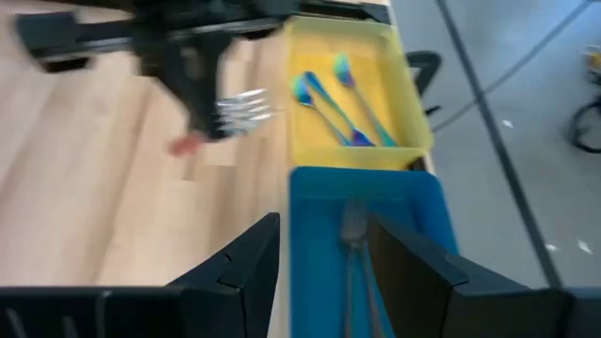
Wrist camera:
Prompt: Depth of pixel [175, 44] from the viewer, in millimeters? Just the number.
Response: 200

Prompt: Depth of pixel [566, 110] from the viewer, in millimeters? Just the number.
Response: 1822

Prompt: Depth of pixel [363, 54] from the viewer, in millimeters? Just the number.
Response: 556

Prompt: Depth of pixel [335, 137] from the viewer, in millimeters? Just the number.
Response: 461

Prompt: Depth of pixel [117, 196] from the viewer, in millimeters? Just the number.
Response: 373

